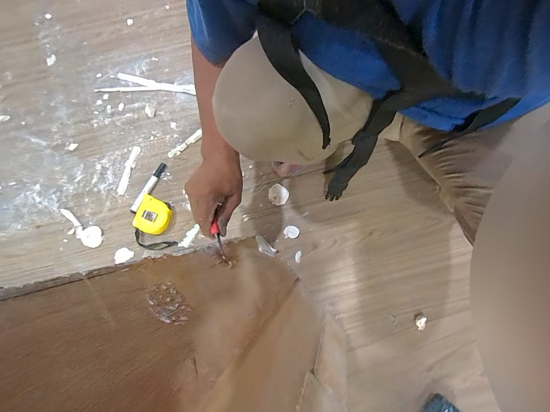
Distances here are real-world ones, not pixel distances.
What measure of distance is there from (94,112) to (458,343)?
39.76 inches

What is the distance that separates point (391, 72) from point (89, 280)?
1.054 feet

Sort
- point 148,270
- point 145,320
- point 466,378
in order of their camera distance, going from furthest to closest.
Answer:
point 466,378
point 148,270
point 145,320

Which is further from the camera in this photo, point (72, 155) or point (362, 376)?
point (72, 155)

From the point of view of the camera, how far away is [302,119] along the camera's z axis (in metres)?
0.274

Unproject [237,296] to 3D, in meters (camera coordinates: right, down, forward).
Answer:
(-0.048, 0.114, 0.328)

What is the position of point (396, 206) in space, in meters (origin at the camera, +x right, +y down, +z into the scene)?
(0.281, 0.002, 0.602)

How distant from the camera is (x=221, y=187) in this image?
0.388m

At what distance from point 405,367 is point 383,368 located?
0.043m

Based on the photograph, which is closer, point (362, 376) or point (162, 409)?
point (162, 409)

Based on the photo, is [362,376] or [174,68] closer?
[362,376]

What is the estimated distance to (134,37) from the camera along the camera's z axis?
0.758 meters

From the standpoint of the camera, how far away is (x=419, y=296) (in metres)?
0.551

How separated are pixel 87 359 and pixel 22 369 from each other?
0.099ft

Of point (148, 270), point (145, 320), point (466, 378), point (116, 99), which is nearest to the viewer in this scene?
point (145, 320)

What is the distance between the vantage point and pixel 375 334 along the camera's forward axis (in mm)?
539

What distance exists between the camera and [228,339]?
10.20 inches

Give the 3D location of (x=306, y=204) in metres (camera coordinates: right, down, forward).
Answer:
(0.073, -0.004, 0.613)

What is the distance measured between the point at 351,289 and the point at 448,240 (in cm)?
24.2

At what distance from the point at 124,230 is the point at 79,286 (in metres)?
0.477

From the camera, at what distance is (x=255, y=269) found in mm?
435

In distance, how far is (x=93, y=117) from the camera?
27.26 inches

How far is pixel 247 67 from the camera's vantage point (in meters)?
0.270
